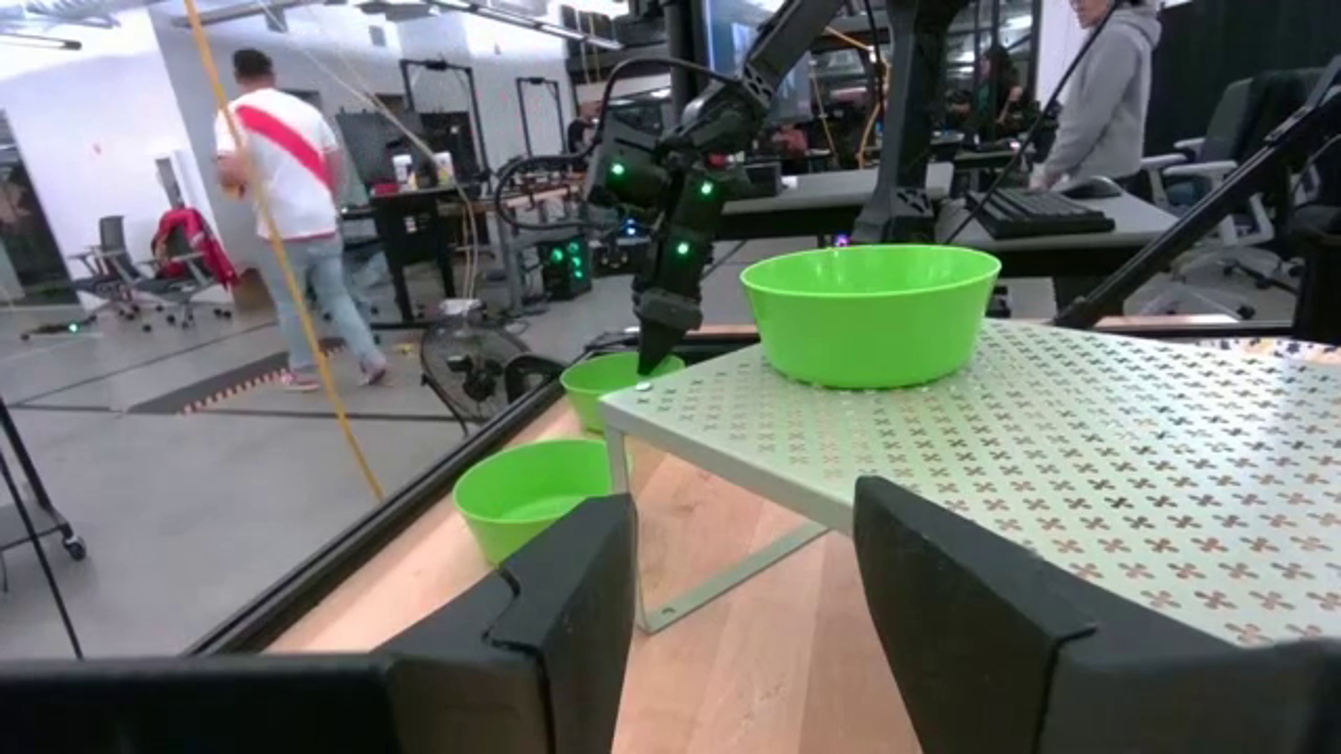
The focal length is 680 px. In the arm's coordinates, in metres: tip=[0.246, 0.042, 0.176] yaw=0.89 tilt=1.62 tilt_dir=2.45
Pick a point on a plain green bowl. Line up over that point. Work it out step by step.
Plain green bowl: at (868, 311)
Spot straight below the gripper: (755, 752)
Error right in the picture ≈ 0.069 m
Error up in the picture ≈ 0.177 m
Picture right, in the arm's axes = (cos(yaw), sin(yaw)) = (cos(0.89), sin(0.89)) = (0.629, 0.777)
Picture up, in the arm's axes = (-sin(yaw), cos(yaw)) = (-0.777, 0.629)
Move = error right × picture right + error up × picture up = 0.069 × (0.629, 0.777) + 0.177 × (-0.777, 0.629) = (-0.094, 0.165) m
Goal = tip + move = (0.246, 0.042) + (-0.094, 0.165) = (0.152, 0.207) m
Length of the move = √((-0.094)² + 0.165²) = 0.190 m
Lined up to begin with (within 0.02 m)? 0.190 ≥ 0.02, so no
